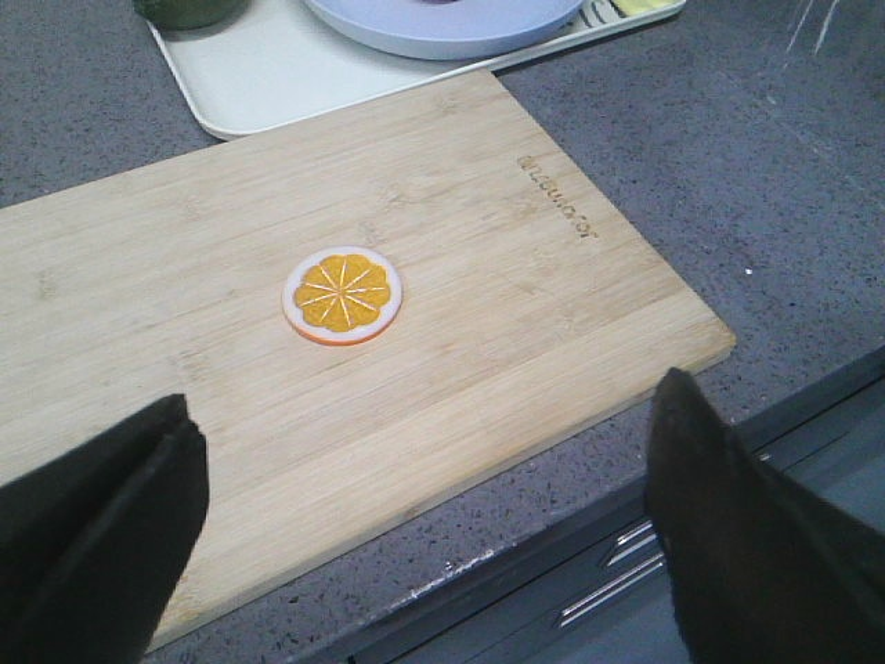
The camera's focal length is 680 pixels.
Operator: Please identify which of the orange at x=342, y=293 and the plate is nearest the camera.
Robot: orange
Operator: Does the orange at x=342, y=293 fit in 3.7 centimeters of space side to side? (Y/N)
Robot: N.
